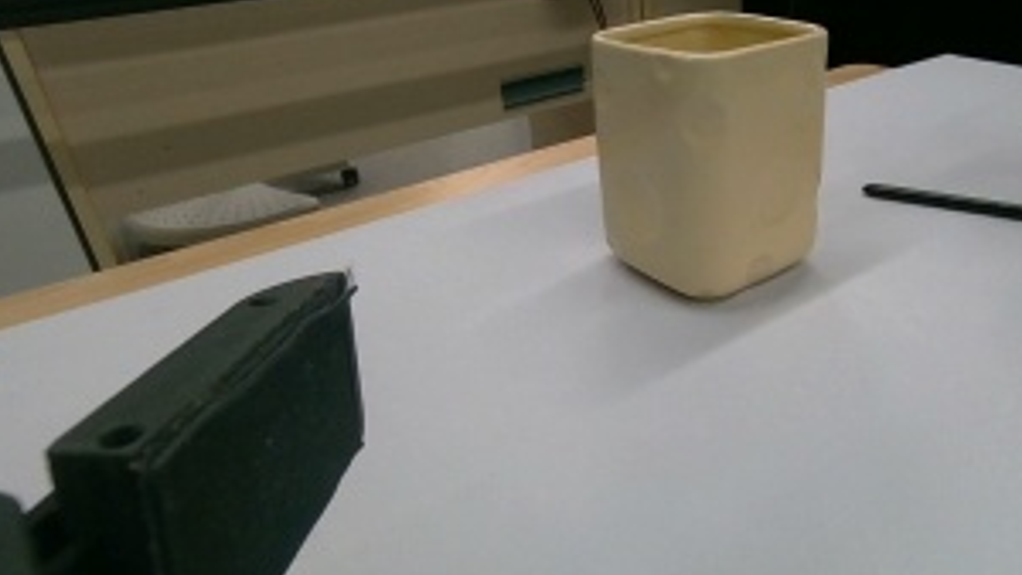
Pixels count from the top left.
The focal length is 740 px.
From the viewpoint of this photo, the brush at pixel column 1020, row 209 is 38 cm away.
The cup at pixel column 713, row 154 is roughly 10 cm across.
